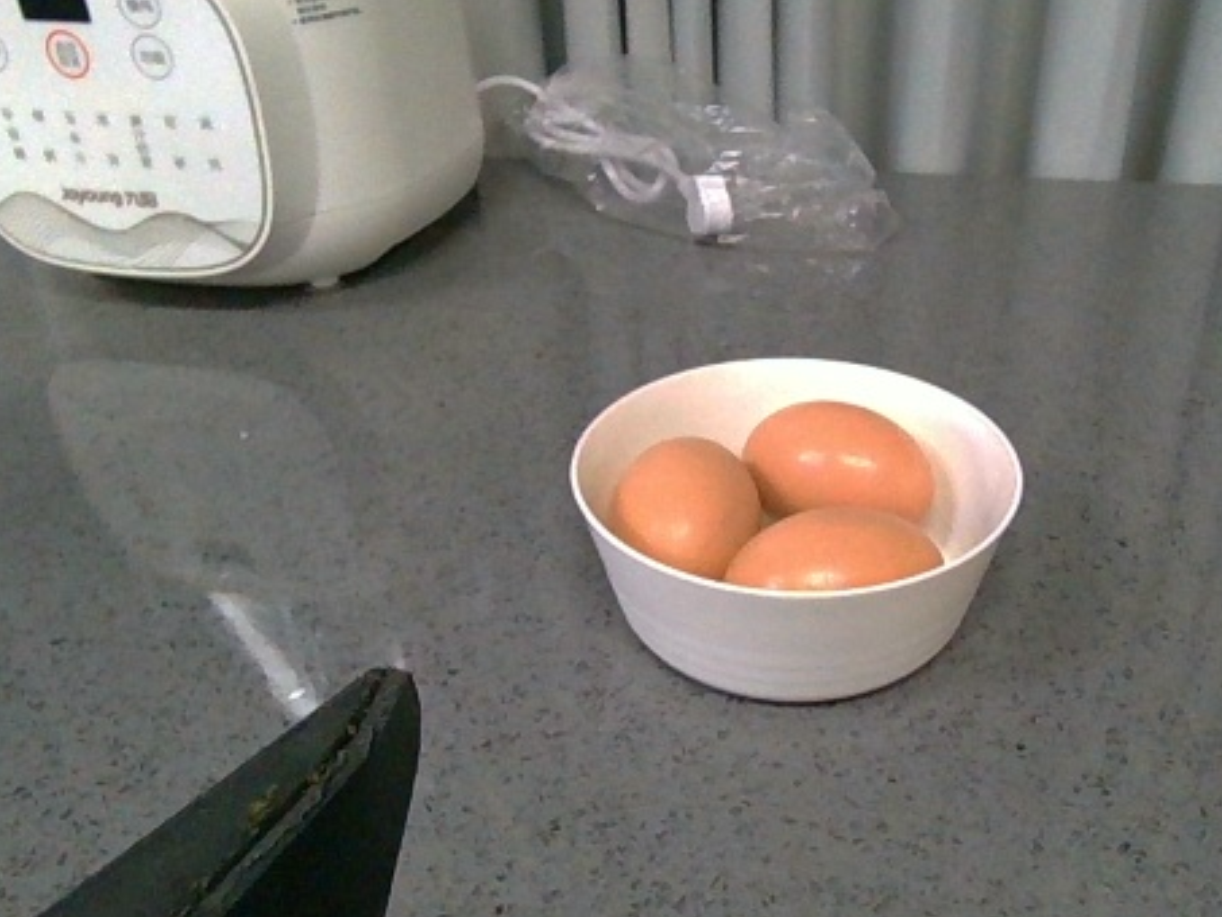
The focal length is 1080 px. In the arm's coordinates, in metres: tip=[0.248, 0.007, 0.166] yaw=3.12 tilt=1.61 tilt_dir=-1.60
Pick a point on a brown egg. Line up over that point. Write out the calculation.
Brown egg: at (845, 546)
Spot straight below the gripper: below the image
Error right in the image ≈ 0.013 m
Error up in the image ≈ 0.140 m
Image right, in the arm's axes = (cos(yaw), sin(yaw)) = (cos(3.12), sin(3.12)) = (-1.000, 0.022)
Image up, in the arm's axes = (-sin(yaw), cos(yaw)) = (-0.022, -1.000)
Move = error right * image right + error up * image up = 0.013 * (-1.000, 0.022) + 0.140 * (-0.022, -1.000) = (-0.016, -0.140) m
New position = tip + move = (0.248, 0.007) + (-0.016, -0.140) = (0.232, -0.133) m
Distance to move = sqrt((-0.016)^2 + (-0.140)^2) = 0.141 m
Lined up before moving (within 0.02 m)? 0.141 >= 0.02, so no
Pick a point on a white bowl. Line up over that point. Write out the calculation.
White bowl: at (780, 645)
Spot straight below the gripper: below the image
Error right in the image ≈ -0.004 m
Error up in the image ≈ 0.123 m
Image right, in the arm's axes = (cos(yaw), sin(yaw)) = (cos(3.12), sin(3.12)) = (-1.000, 0.022)
Image up, in the arm's axes = (-sin(yaw), cos(yaw)) = (-0.022, -1.000)
Move = error right * image right + error up * image up = -0.004 * (-1.000, 0.022) + 0.123 * (-0.022, -1.000) = (0.001, -0.123) m
New position = tip + move = (0.248, 0.007) + (0.001, -0.123) = (0.249, -0.116) m
Distance to move = sqrt(0.001^2 + (-0.123)^2) = 0.123 m
Lined up before moving (within 0.02 m)? 0.123 >= 0.02, so no
